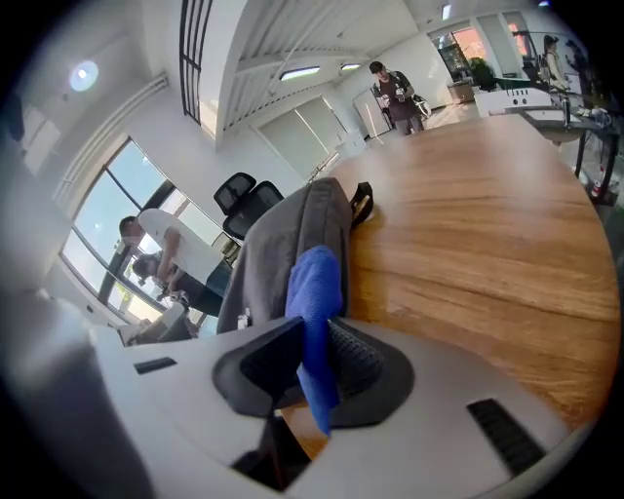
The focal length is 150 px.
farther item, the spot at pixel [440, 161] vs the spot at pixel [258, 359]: The spot at pixel [440, 161].
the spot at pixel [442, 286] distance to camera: 157 millimetres.
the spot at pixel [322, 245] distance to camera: 208 millimetres.
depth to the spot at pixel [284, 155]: 3699 millimetres.
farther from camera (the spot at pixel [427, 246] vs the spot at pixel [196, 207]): The spot at pixel [196, 207].
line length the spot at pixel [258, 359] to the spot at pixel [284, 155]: 4515 millimetres.
